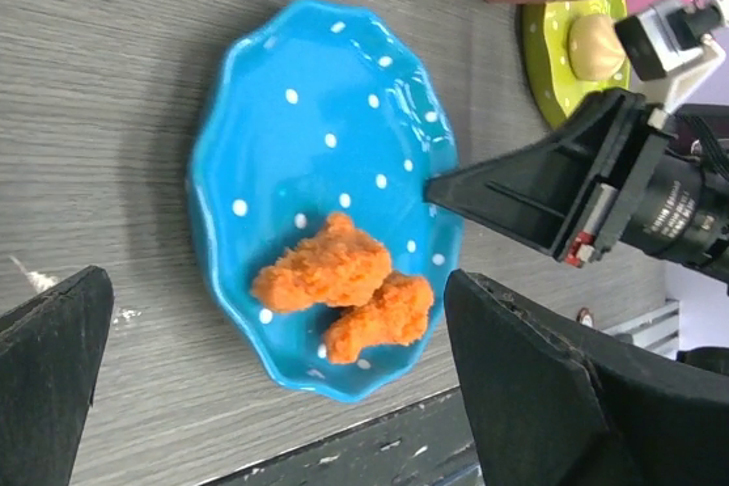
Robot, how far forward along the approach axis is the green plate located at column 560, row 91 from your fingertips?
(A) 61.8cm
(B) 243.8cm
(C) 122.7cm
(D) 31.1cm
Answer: D
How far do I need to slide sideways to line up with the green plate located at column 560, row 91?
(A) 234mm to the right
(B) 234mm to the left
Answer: A
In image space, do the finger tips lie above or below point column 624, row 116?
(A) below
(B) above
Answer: A
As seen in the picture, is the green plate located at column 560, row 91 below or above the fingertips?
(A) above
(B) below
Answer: A
